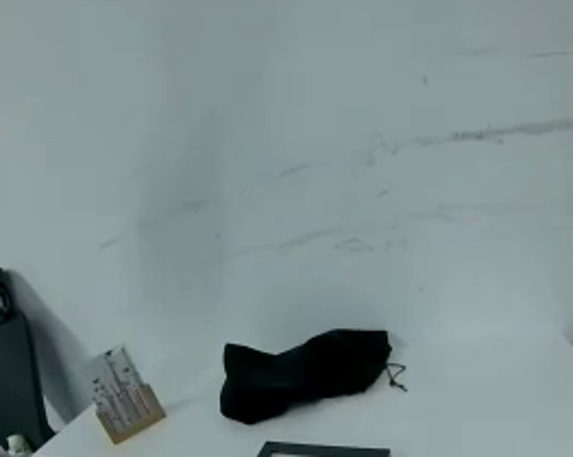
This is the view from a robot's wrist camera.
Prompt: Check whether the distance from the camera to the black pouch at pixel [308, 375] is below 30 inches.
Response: Yes.

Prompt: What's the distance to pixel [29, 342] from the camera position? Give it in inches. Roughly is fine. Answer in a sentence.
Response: The range from the camera to pixel [29, 342] is 31 inches.

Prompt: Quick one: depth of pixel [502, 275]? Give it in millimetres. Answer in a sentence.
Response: In camera coordinates, pixel [502, 275] has a depth of 467 millimetres.

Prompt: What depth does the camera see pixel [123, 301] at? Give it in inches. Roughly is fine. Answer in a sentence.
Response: Measured from the camera, pixel [123, 301] is 30 inches away.

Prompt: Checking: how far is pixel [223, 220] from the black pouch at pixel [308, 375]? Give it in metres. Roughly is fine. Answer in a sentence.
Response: The straight-line distance between pixel [223, 220] and the black pouch at pixel [308, 375] is 0.32 metres.

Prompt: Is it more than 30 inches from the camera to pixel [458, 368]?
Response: No.

